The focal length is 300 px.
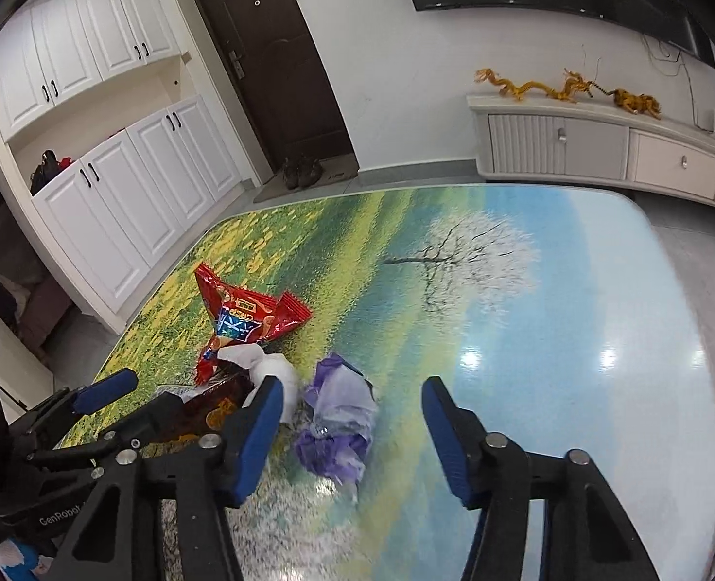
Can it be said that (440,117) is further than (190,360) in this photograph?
Yes

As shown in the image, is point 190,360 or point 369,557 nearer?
point 369,557

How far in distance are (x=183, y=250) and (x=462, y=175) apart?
1.706 m

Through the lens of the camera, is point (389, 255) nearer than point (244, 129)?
Yes

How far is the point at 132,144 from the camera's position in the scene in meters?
1.245

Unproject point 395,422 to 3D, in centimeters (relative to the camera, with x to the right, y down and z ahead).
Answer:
(2.0, 6.8, 14.3)

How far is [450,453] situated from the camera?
77 millimetres

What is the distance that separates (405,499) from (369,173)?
5.016 ft

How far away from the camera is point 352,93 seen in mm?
1177

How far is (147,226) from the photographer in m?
1.436

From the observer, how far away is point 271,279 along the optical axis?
0.272 meters

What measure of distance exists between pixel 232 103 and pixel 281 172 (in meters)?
0.713

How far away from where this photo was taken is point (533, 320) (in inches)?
6.26

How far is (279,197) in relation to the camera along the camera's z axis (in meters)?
1.812

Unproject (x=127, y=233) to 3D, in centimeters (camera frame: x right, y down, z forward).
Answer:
(-130.3, -34.6, 130.8)

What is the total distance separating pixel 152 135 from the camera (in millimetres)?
1369

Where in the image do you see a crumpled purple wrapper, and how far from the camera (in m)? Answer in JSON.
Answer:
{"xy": [338, 421], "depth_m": 0.121}

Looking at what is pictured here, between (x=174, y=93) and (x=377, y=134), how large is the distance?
174.2cm
